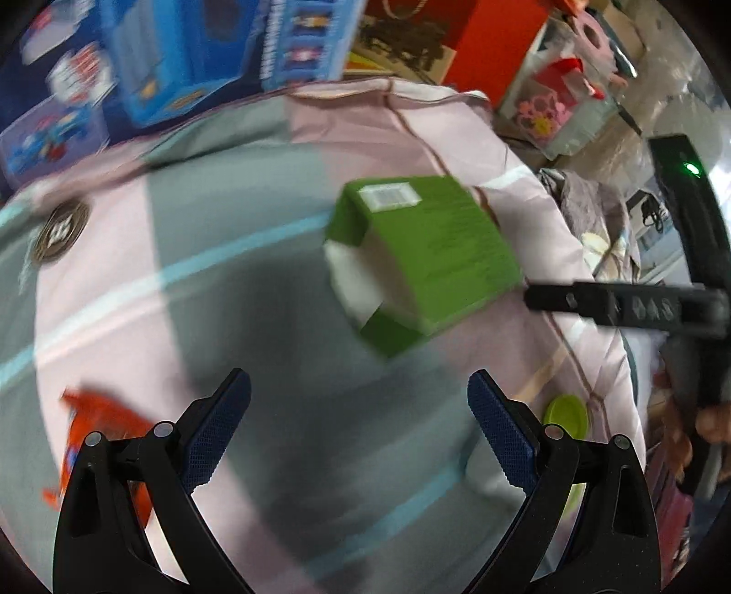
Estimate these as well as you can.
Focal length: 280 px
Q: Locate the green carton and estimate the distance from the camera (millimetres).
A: column 425, row 261, 140 mm
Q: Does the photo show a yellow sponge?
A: no
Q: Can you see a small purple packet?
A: no
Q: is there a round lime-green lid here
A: yes
